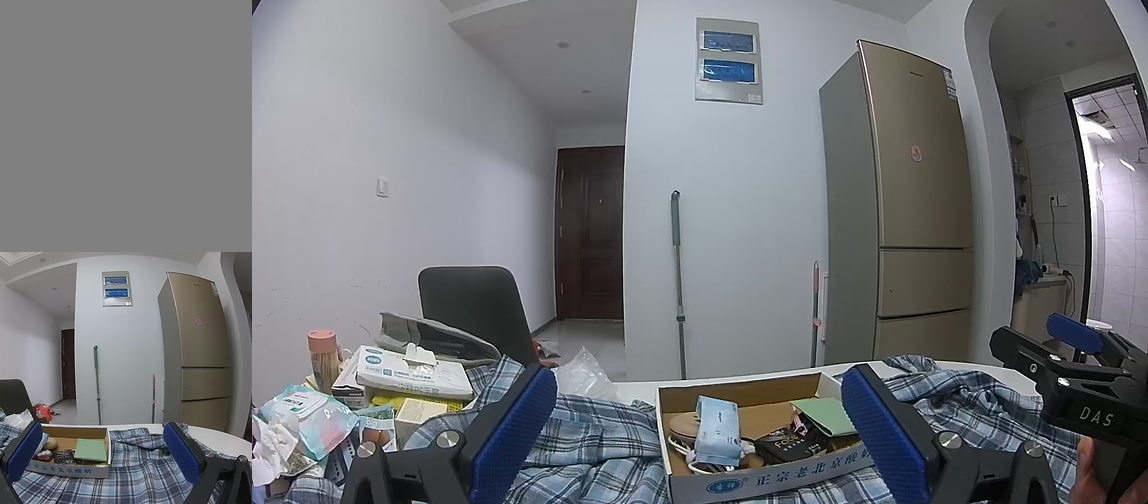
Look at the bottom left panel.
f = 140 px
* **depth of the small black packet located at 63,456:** 10.7 inches
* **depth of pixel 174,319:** 41.6 inches
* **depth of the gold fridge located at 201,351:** 39.3 inches
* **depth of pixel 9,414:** 33.0 inches
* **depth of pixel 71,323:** 155.6 inches
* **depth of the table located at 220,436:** 15.7 inches
